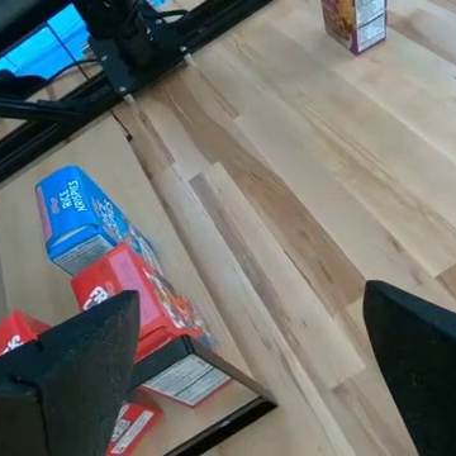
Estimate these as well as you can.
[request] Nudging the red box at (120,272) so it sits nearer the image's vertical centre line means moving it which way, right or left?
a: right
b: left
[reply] a
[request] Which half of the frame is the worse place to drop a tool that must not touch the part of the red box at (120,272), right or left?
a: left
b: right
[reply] a
